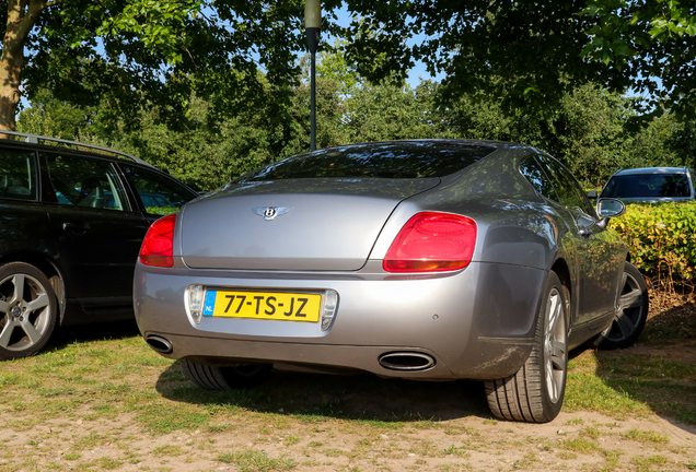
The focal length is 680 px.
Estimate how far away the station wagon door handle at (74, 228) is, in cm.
547.3
